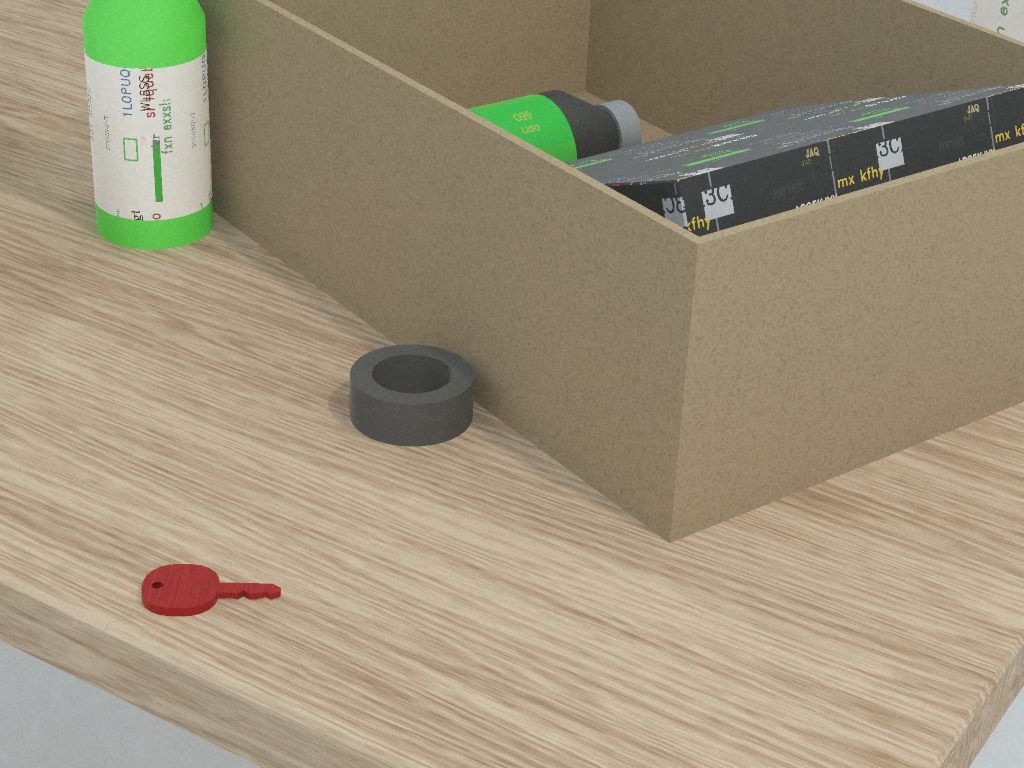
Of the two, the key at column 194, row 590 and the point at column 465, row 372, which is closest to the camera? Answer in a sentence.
Comparing the key at column 194, row 590 with the point at column 465, row 372, the nearer to the camera is the key at column 194, row 590.
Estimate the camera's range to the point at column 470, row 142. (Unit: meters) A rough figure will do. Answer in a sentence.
Along the camera's viewing axis, the point at column 470, row 142 is 0.74 m out.
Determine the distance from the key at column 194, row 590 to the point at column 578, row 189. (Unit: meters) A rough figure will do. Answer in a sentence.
Between the key at column 194, row 590 and the point at column 578, row 189, the distance is 0.20 m.
